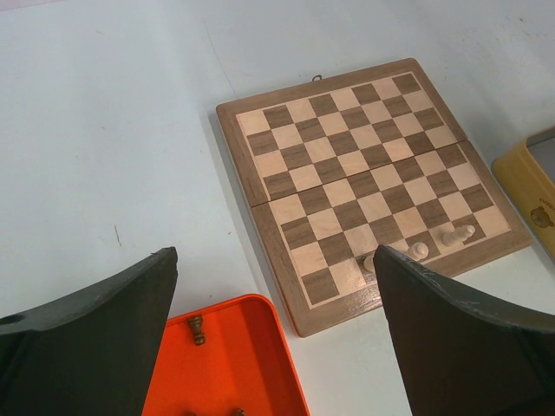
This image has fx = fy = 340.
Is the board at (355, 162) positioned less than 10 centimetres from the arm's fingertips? No
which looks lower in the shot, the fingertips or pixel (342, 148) The fingertips
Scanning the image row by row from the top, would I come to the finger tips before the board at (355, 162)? No
